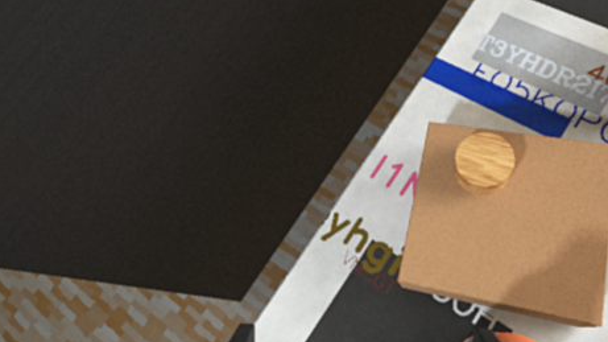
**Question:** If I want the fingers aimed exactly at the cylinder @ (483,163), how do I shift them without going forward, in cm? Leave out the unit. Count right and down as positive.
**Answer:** [+8.8, -1.4]

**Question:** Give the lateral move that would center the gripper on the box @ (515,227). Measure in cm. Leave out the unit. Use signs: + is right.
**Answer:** +11.0

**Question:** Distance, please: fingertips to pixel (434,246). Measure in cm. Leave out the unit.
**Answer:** 18.9

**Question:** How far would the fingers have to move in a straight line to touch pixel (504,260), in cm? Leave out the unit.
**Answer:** 19.6

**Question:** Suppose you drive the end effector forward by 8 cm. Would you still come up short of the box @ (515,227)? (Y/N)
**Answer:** Y

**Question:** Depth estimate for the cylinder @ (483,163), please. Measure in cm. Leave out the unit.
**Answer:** 30.3

